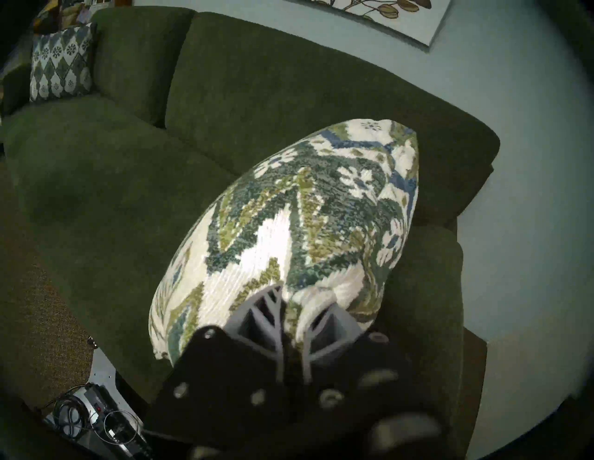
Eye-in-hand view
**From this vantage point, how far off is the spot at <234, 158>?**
693 millimetres.

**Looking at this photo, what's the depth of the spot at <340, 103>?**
525 millimetres.

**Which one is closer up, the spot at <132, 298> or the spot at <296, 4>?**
The spot at <132, 298>.

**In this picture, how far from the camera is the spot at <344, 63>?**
510 millimetres.

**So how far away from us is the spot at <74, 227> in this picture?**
471 millimetres.

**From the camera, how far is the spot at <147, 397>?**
348 millimetres.

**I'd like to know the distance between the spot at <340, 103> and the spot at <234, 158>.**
353 millimetres.

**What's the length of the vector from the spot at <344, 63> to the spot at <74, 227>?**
779 millimetres.

